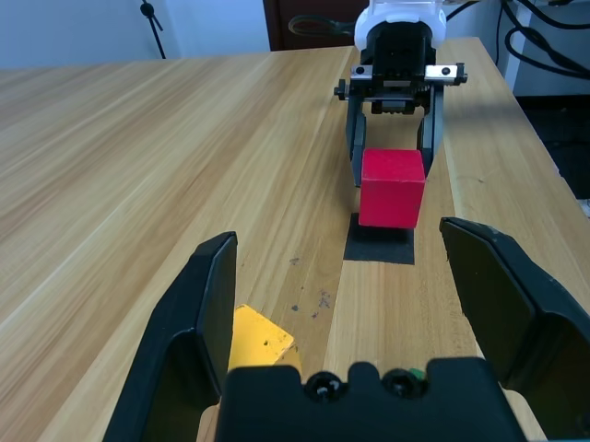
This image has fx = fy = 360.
Which side of the yellow block near (261, 343), right or left from the camera's view, can a gripper come in from sideways with no risk of bumping the red block near (392, 179)?
Answer: left
If the yellow block near (261, 343) were moved to the other side of the red block near (392, 179), which way would it travel in the picture, left or right?
Answer: right
